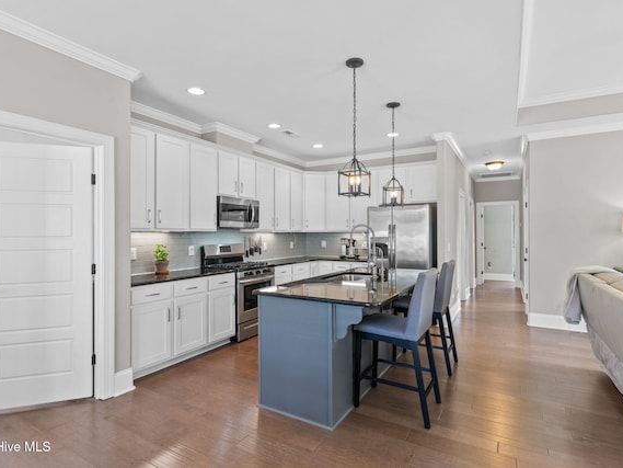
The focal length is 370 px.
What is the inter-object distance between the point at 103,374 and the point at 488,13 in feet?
12.2

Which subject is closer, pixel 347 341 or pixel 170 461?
pixel 170 461

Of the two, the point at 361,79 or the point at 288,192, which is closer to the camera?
the point at 361,79

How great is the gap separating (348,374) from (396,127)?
3.24 meters

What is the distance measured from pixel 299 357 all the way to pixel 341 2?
89.2 inches

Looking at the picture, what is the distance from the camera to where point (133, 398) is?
2.87 metres

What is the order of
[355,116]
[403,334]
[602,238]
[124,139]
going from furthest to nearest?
[602,238]
[355,116]
[124,139]
[403,334]

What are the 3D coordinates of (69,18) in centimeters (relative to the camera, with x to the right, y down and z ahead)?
(-154, -138, 230)

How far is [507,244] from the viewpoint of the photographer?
390 inches

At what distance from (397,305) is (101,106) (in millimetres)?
3092

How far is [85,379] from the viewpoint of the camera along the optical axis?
2.82 meters

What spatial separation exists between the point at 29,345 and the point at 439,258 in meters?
4.52

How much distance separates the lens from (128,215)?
3029 millimetres

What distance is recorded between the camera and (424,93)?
3.60 meters

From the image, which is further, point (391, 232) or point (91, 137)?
point (391, 232)

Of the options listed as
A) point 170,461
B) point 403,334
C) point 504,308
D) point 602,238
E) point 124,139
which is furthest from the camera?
point 504,308

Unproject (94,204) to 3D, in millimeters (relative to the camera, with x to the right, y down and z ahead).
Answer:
(-1697, -232, 2827)

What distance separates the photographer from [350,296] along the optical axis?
2.50m

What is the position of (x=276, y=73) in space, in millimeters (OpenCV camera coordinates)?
(-302, -1368, 3137)

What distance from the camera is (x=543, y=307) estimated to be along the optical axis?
5110mm

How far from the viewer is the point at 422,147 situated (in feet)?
18.9

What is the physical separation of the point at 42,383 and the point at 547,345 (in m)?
4.99

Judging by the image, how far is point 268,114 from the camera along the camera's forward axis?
4175 millimetres
